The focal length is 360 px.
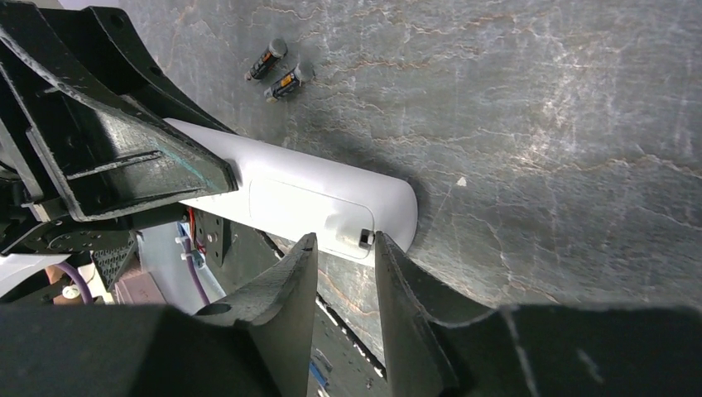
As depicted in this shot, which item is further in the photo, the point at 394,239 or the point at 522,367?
the point at 394,239

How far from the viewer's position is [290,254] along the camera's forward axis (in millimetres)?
117

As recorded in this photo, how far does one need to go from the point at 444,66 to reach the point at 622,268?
3.57 inches

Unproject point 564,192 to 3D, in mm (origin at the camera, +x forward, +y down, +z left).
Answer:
(115, -2, -70)

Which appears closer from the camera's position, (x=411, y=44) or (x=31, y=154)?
(x=411, y=44)

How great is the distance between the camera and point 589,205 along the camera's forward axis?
4.34 inches

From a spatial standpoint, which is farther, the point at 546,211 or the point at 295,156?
the point at 295,156

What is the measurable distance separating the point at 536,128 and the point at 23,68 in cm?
21.2

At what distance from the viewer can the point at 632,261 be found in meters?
0.105

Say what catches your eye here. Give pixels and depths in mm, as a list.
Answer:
- rectangular cover panel [302, 205]: 158 mm
- small dark latch [364, 241]: 151 mm

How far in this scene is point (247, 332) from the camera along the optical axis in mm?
48

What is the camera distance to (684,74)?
0.089m

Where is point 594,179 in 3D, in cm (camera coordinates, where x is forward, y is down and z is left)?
(10.8, -0.6, -7.5)

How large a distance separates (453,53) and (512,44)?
22 mm

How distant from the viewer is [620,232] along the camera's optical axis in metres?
0.106

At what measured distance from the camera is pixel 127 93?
0.189 metres

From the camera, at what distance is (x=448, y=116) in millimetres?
141

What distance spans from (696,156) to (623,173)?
15 mm
